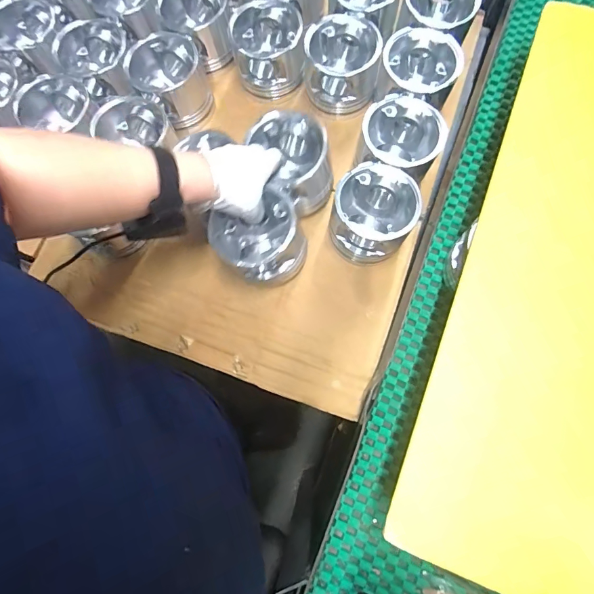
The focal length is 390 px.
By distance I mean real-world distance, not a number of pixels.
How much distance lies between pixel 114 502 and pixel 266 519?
842 mm

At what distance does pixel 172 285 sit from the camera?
588 millimetres

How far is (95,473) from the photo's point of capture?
16.05 inches

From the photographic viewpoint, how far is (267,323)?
1.862 ft

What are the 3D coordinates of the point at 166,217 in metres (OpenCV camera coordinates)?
(-0.138, -0.085, 0.411)

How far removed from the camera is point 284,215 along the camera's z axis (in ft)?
1.719

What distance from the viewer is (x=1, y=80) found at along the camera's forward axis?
0.612m

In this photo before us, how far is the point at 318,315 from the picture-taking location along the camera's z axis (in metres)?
0.563

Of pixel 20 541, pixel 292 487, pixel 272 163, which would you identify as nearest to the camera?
pixel 20 541

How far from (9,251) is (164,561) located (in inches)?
12.91

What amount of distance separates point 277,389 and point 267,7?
1.906ft

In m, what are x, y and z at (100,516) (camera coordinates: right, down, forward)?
(-0.196, 0.219, 0.390)

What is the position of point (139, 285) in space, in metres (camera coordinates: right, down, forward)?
(-0.237, -0.017, 0.588)

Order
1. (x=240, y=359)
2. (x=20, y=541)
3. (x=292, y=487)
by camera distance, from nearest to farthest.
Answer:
(x=20, y=541)
(x=240, y=359)
(x=292, y=487)

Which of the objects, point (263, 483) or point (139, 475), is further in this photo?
point (263, 483)

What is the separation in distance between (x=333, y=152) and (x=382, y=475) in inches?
19.84

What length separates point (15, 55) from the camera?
610 millimetres

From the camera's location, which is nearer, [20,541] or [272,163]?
[20,541]

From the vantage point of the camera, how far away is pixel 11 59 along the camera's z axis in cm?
61.2

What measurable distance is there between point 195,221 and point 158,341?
0.189 meters

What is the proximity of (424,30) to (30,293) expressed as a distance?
2.091 ft

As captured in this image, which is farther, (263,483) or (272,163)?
(263,483)

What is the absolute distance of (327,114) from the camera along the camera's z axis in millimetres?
651
